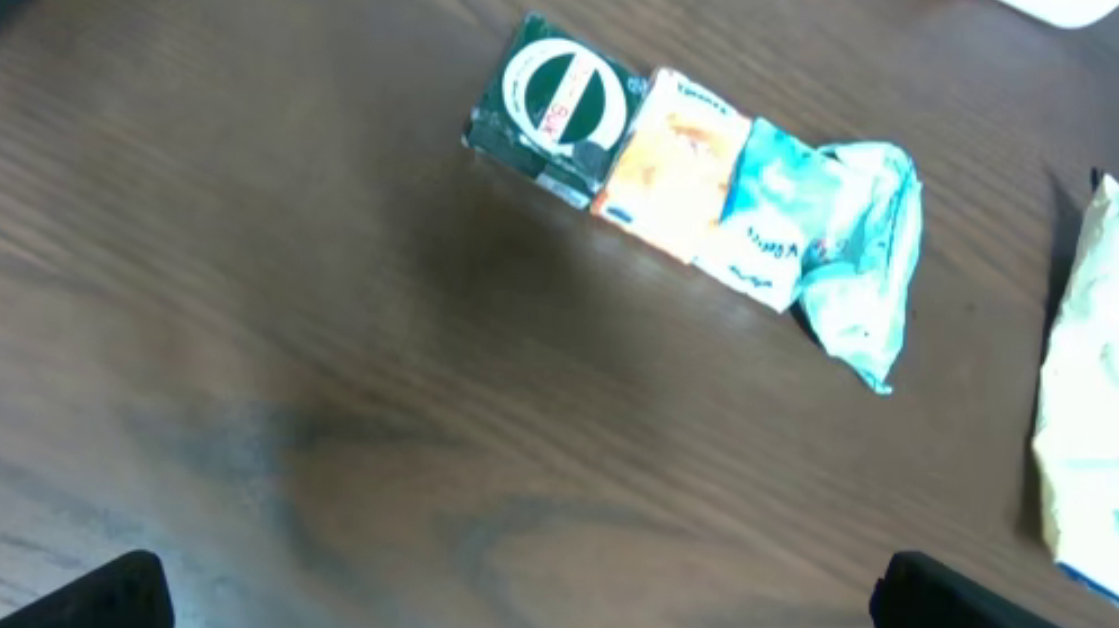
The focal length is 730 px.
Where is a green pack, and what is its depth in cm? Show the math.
Pixel: (552, 113)
Edge pixels: (496, 76), (620, 146)
Span in pixels = sqrt((620 - 496)^2 + (146 - 76)^2) = 142 px
Actual span ≈ 5.9 cm
Depth = focal length * actual span / span in pixels = 730 * 5.9 / 142 = 30.3 cm
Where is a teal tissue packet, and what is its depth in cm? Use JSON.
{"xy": [813, 244], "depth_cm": 32.1}
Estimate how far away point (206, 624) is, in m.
0.245
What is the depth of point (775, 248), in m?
0.317
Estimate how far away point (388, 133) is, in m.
0.308
